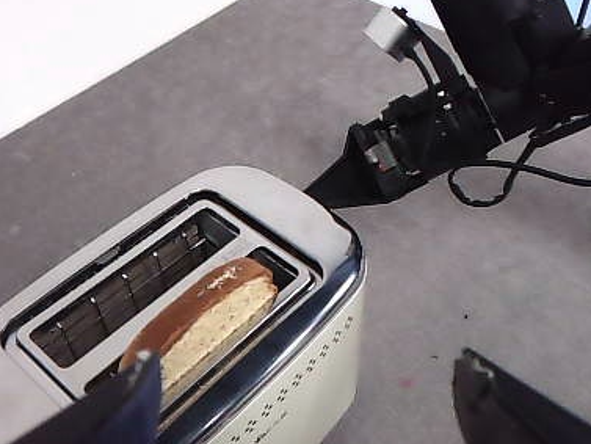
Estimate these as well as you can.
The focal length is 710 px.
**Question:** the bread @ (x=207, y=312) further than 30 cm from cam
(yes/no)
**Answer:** Yes.

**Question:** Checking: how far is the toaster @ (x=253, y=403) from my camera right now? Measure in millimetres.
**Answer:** 401 mm, roughly.

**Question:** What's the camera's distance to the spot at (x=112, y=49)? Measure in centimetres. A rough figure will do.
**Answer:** 89 cm.

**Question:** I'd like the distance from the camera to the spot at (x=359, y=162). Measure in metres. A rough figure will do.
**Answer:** Somewhere near 0.58 m.

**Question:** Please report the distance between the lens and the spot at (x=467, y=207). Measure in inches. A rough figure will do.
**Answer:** Maybe 29 in.

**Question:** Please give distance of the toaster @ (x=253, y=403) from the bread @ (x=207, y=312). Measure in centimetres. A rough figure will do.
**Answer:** Straight line: 6 cm.

